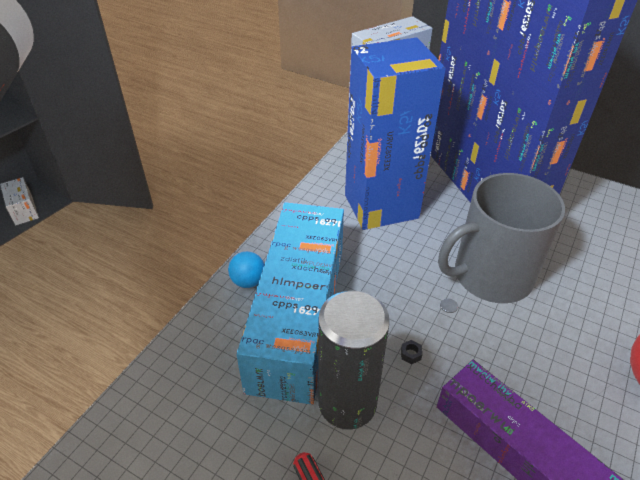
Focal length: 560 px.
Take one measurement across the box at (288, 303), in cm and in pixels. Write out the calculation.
Actual size: about 20.4 cm
Edges: (271, 398), (307, 205)
Apparent size = sqrt((307 - 271)^2 + (398 - 205)^2) = 196 px
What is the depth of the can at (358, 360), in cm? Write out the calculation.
Actual size: about 5.0 cm
Edges: (318, 359), (383, 361)
Apparent size = sqrt((383 - 318)^2 + (361 - 359)^2) = 65 px
Depth = focal length * actual size / apparent size = 560 * 5.0 / 65 = 43.1 cm
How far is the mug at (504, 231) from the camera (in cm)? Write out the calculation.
Actual size: about 13.5 cm
Edges: (473, 294), (532, 177)
Apparent size = sqrt((532 - 473)^2 + (294 - 177)^2) = 131 px
Depth = focal length * actual size / apparent size = 560 * 13.5 / 131 = 57.7 cm
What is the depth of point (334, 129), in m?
2.143
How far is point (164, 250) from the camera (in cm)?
168.7
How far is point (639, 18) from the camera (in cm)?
76.2
